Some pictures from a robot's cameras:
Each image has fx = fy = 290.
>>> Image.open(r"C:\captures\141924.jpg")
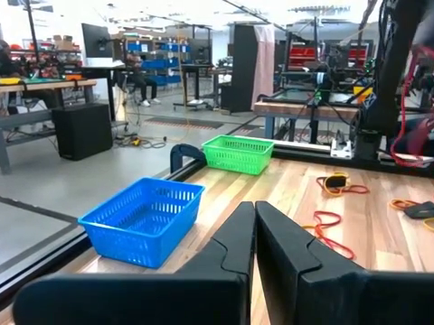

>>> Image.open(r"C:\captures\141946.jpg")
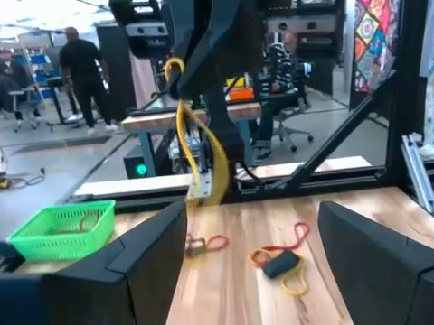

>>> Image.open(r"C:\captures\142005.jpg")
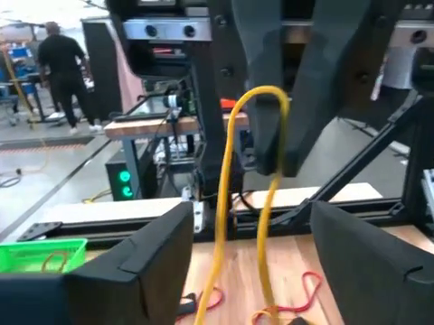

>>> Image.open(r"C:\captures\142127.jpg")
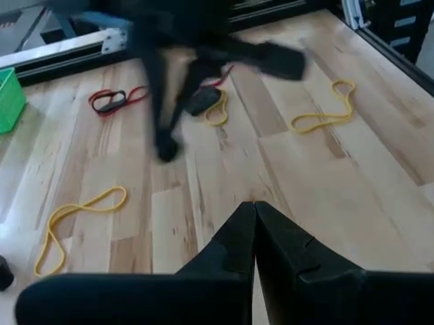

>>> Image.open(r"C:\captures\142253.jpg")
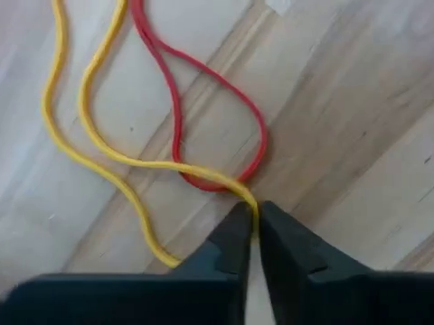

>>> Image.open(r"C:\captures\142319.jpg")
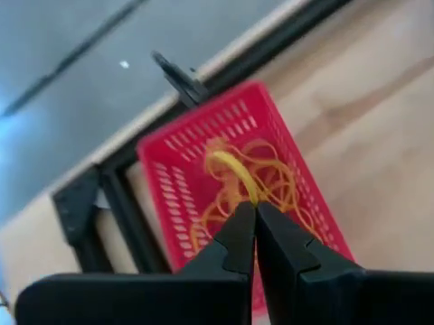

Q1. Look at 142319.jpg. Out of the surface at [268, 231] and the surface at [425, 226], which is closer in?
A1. the surface at [268, 231]

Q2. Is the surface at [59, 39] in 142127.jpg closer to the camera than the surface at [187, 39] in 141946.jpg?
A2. no

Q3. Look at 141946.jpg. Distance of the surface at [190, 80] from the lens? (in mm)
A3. about 179 mm

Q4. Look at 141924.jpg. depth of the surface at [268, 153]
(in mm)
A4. about 673 mm

